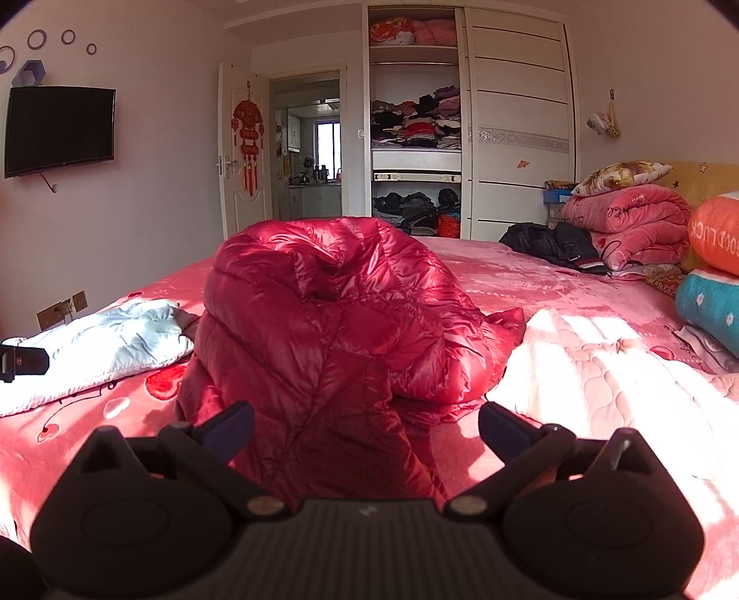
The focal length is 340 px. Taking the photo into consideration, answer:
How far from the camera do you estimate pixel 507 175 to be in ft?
6.98

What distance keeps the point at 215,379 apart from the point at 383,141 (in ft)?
8.09

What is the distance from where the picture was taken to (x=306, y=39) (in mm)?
2287

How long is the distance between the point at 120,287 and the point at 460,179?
2.31 m

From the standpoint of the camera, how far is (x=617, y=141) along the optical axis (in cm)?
138.1

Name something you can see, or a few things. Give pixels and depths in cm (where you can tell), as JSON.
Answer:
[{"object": "black garment", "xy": [554, 243], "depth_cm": 113.0}, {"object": "patterned pillow", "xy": [619, 176], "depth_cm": 92.7}, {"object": "open wardrobe", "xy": [416, 125], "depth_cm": 225.6}, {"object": "television", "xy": [59, 129]}, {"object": "doorway", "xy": [307, 148], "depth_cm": 579.6}, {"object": "folded pink quilt", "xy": [633, 222], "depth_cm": 88.2}]

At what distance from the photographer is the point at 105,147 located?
3.760 ft

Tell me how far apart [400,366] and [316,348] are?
0.11 m

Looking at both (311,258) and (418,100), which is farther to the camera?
(418,100)

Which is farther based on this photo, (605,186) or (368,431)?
(605,186)

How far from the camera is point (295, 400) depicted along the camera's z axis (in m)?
0.23

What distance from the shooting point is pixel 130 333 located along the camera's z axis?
0.46 metres

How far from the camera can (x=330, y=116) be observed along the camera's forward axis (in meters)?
5.41

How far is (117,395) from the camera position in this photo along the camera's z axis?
1.271 feet

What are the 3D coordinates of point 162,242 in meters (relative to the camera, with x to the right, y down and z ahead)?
(-1.293, -0.509, 1.828)

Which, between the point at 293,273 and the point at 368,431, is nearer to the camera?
the point at 368,431

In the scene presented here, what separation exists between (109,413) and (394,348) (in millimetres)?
382

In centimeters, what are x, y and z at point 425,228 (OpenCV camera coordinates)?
(41.8, -71.8, 250.4)
